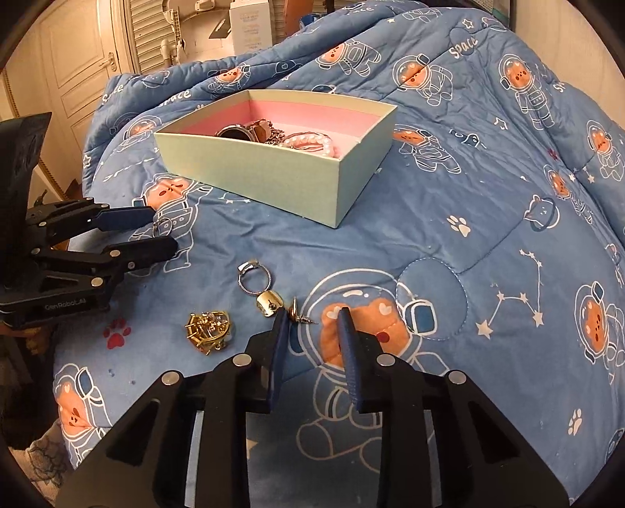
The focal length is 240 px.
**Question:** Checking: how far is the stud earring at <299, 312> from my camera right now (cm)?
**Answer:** Approximately 12.3 cm.

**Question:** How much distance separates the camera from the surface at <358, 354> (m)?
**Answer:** Looks like 0.083 m.

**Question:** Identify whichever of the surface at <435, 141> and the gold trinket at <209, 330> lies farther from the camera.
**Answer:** My answer is the surface at <435, 141>.

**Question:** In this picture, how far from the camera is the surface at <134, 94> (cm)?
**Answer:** It's 28.4 cm away.

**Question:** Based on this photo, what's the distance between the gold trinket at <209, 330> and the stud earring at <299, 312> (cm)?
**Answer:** Roughly 4.8 cm.

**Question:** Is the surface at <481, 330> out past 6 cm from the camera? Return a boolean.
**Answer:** True

